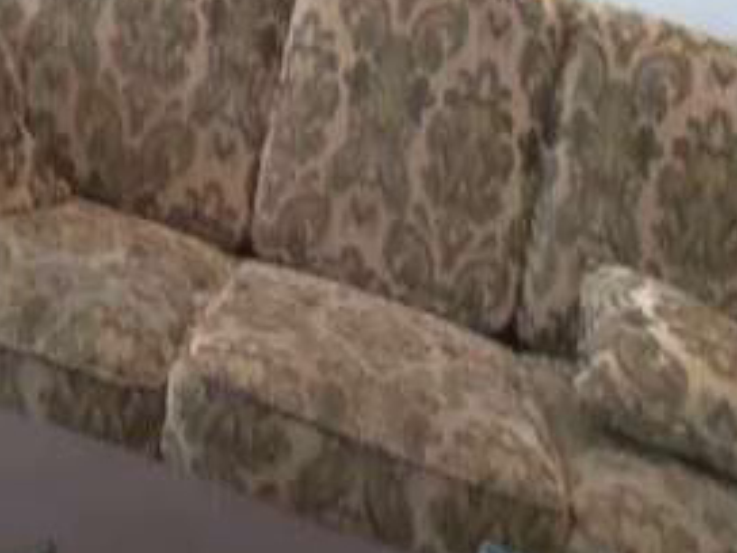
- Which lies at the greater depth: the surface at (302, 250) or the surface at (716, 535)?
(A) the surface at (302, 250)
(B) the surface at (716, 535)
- A
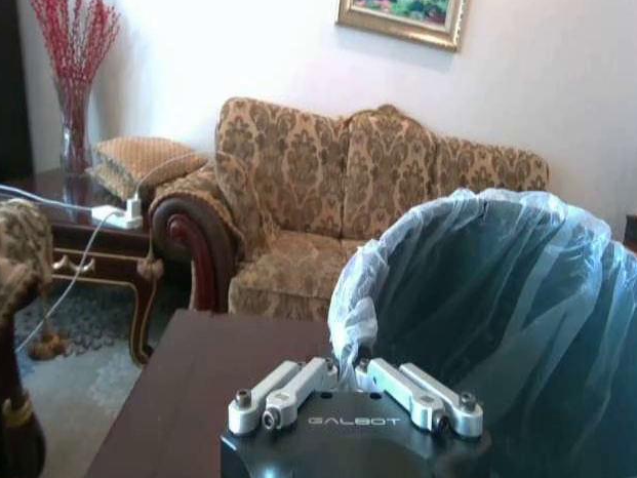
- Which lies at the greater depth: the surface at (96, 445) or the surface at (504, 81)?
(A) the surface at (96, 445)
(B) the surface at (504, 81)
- B
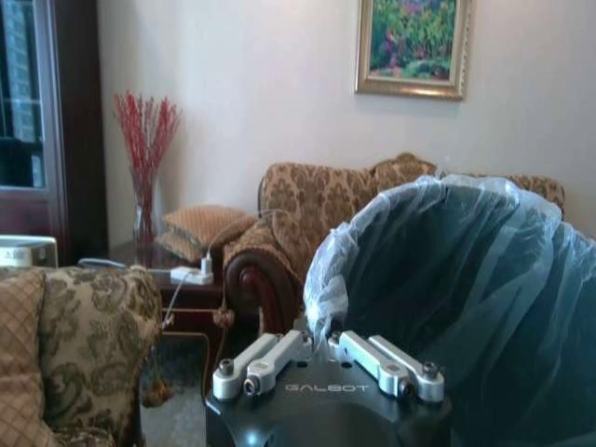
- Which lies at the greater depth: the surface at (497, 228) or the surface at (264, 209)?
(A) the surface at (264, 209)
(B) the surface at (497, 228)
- A
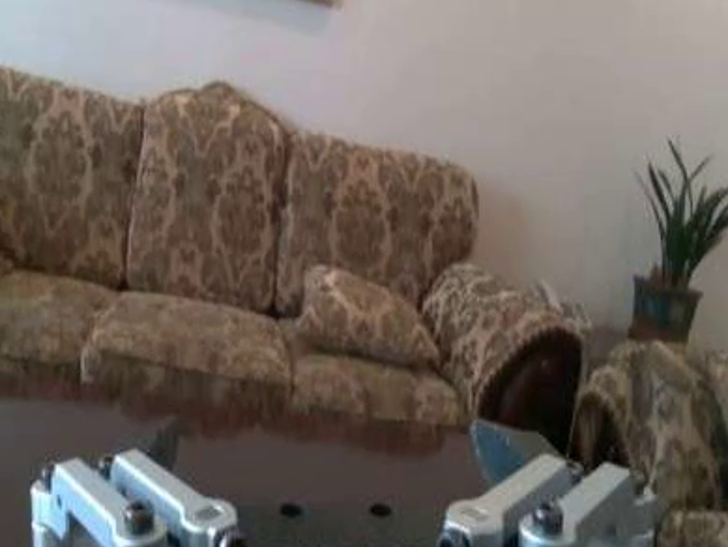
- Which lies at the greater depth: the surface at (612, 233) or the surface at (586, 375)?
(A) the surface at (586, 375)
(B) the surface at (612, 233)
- B
